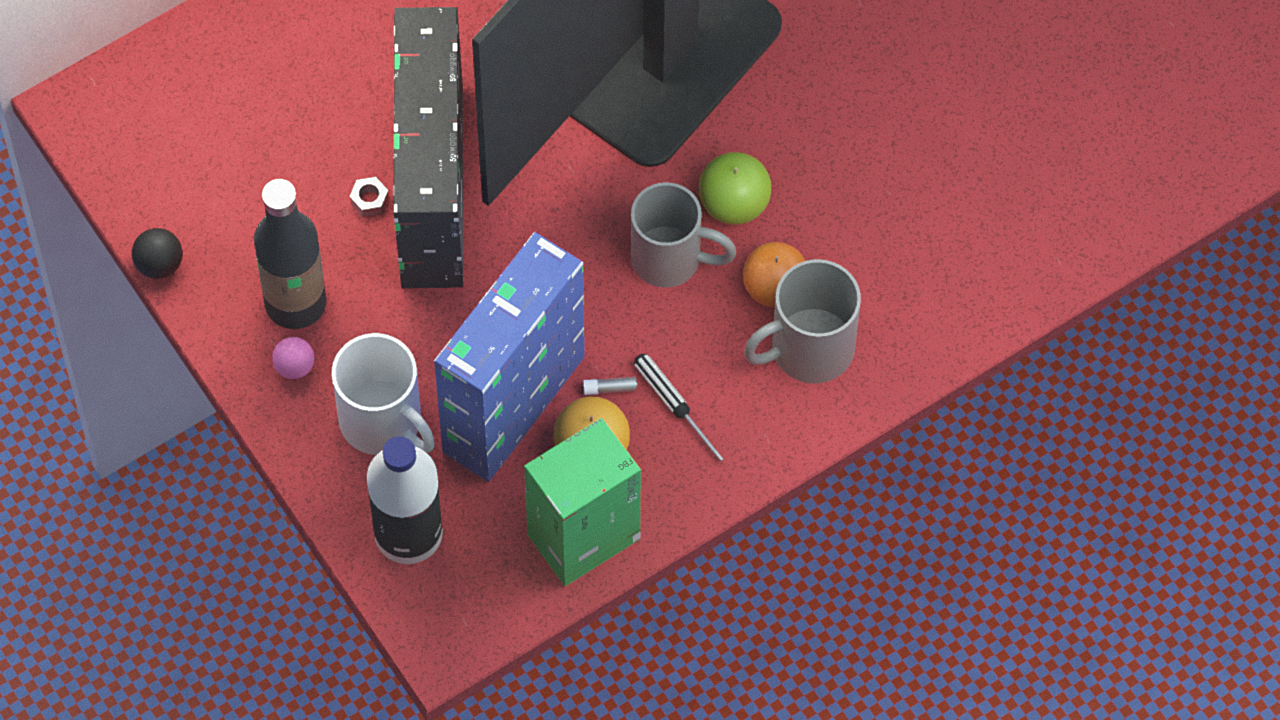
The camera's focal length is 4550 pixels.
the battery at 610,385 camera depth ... 4.33 m
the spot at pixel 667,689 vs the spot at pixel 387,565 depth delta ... 0.96 m
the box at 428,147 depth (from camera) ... 4.26 m
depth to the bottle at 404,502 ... 4.14 m
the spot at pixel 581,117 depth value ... 4.45 m
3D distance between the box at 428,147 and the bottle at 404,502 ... 0.35 m
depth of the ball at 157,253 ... 4.35 m
